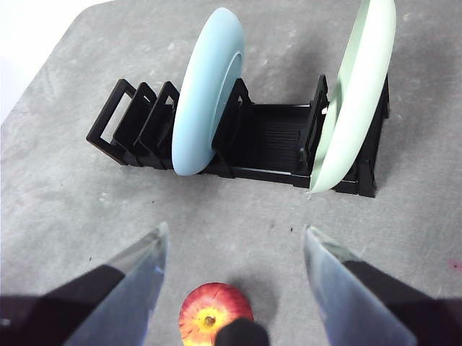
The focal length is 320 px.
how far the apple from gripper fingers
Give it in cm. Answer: 21.1 centimeters.
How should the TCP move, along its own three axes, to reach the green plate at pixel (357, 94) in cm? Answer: Right 8.5 centimeters; up 4.0 centimeters; forward 11.8 centimeters.
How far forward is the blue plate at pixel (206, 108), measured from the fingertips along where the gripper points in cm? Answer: 20.0 centimeters.
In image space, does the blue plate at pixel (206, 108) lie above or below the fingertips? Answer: Above.
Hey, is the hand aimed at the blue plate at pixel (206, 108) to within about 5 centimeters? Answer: Yep.
